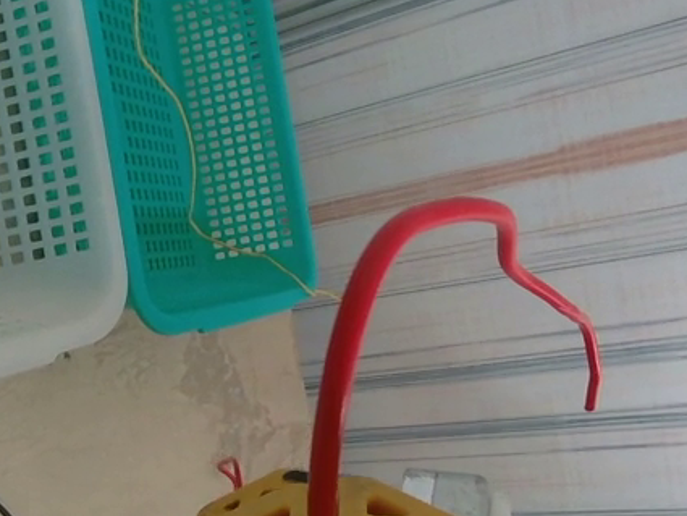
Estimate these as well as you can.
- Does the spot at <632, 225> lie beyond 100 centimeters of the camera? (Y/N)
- N.
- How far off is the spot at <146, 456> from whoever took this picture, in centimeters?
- 49.2 centimeters from the camera.
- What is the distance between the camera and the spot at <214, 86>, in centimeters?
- About 60.9 centimeters from the camera.
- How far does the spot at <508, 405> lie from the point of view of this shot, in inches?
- The camera is 30.0 inches from the spot at <508, 405>.
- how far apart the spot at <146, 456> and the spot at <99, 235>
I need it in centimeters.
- Estimated: 22.6 centimeters.
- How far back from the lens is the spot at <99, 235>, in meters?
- 0.346 meters or so.
